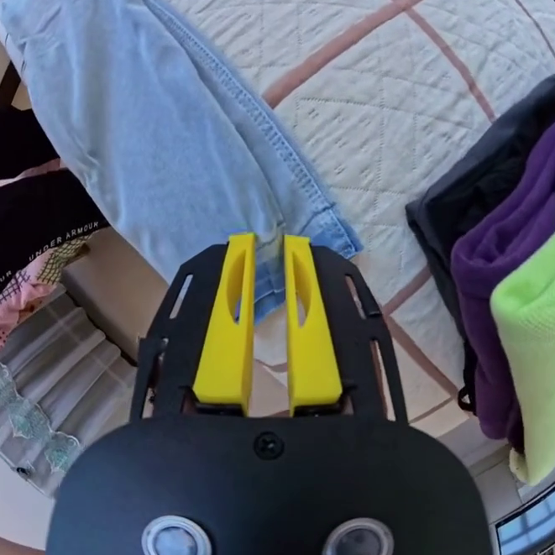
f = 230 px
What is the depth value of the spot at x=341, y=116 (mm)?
175
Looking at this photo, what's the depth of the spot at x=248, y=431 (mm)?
49
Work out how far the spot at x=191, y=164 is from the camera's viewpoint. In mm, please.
201
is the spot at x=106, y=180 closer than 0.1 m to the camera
Nope.
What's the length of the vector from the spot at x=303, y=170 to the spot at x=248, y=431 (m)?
0.193
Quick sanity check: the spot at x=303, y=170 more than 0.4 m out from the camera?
Nope.
